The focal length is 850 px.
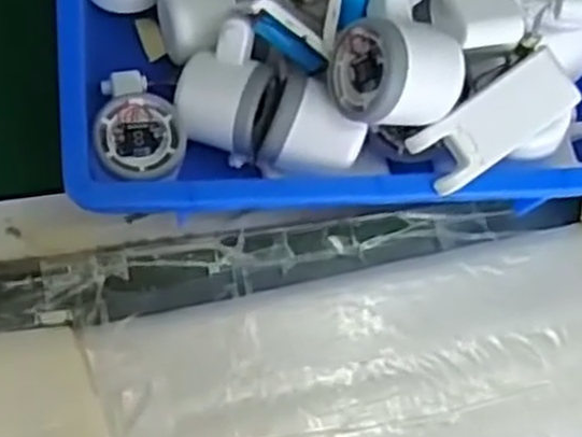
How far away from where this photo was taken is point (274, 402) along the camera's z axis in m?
0.536

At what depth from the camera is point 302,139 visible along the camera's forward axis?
51.3 cm

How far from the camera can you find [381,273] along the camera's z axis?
1.876 ft

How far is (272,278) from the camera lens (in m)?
0.562

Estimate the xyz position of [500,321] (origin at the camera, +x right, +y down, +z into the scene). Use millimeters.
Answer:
(128, 64, 577)

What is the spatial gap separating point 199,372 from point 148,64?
21.0 centimetres

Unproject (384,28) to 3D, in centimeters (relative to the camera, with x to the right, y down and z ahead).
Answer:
(4.9, -10.4, 48.0)

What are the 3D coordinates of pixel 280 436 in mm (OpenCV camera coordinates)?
(-9, 133, 535)

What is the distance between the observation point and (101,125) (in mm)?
507

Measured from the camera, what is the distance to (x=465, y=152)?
1.689 feet

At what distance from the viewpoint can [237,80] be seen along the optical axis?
20.78 inches

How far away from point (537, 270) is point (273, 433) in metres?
0.201

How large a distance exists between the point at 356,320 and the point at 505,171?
125 mm

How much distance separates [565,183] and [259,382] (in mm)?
217

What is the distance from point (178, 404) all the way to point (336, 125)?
0.193m

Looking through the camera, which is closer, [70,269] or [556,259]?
[70,269]

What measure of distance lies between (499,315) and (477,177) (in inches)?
4.17

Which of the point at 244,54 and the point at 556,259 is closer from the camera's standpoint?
the point at 244,54

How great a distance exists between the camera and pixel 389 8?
0.503 meters

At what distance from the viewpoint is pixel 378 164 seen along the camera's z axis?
0.583 m
